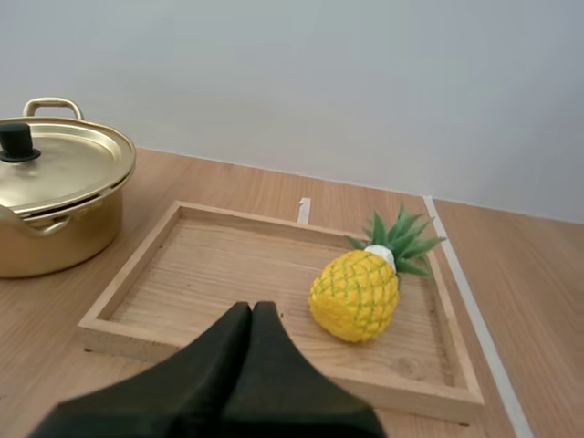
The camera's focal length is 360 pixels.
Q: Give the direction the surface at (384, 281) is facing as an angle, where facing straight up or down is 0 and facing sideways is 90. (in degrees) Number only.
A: 35
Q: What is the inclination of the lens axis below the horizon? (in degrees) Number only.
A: 34
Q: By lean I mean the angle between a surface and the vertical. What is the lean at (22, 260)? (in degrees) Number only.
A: 12
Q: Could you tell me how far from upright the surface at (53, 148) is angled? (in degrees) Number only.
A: 82
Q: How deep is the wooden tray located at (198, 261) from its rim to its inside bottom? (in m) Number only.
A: 0.016
